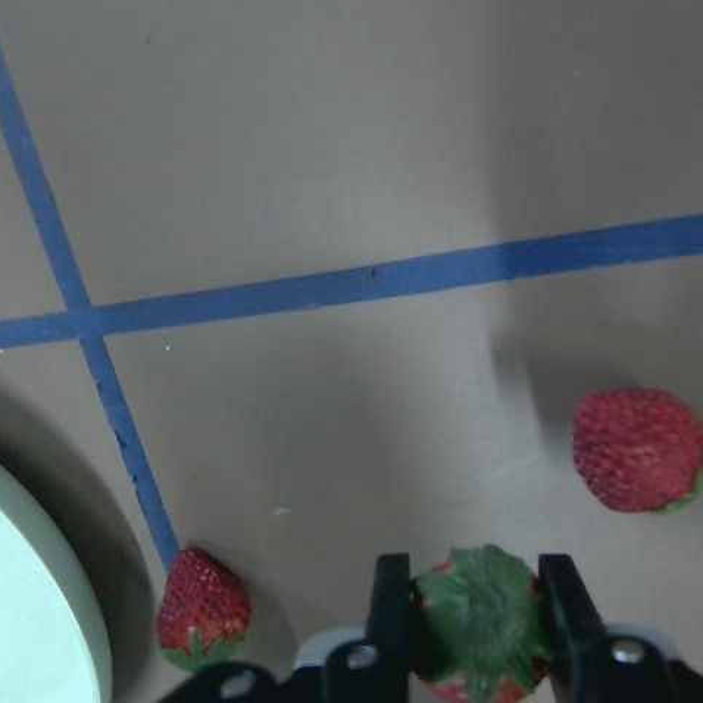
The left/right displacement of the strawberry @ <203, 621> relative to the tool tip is 0.083 m left.
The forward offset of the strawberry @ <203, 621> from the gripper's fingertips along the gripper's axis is 0.054 m.
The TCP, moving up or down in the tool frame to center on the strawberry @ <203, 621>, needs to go 0.034 m down.
